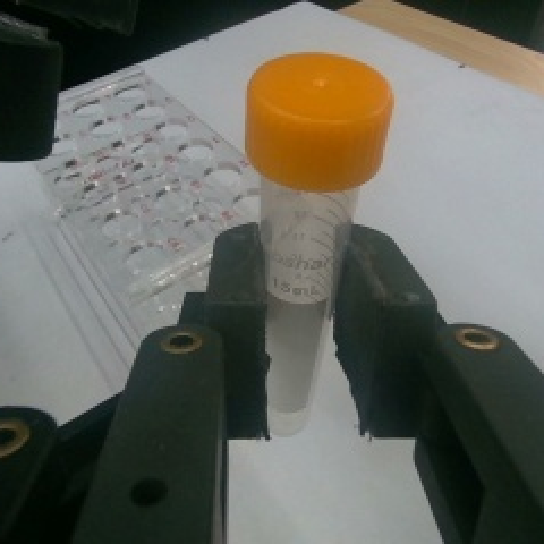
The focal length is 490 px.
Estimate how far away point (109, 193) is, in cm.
21.2
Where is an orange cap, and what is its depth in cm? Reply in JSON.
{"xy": [320, 96], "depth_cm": 6.0}
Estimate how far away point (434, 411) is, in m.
0.074
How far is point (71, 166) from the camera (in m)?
0.228
